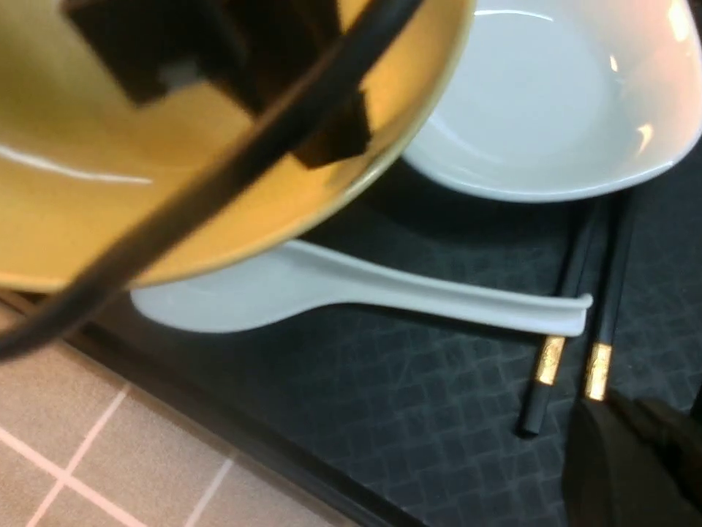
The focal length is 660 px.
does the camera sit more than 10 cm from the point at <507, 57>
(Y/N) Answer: Y
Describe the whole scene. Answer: A yellow bowl, a white bowl, a white spoon and two black sticks with gold bands, which look like chopsticks, are on or above a black textured surface with a raised edge. Dark parts and a black cable-like strip cross the yellow bowl in the foreground. A tan surface with pale grid lines shows at the lower left.
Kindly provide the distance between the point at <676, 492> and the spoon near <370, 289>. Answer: 17.1 cm
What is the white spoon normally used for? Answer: Eating soup or other liquid food
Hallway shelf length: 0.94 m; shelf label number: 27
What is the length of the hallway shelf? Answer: 0.94 m
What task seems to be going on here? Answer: Tableware seems to be being arranged or picked up.
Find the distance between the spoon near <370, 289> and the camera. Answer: 25.2 cm
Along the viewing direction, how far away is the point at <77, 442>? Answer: 24.3 cm
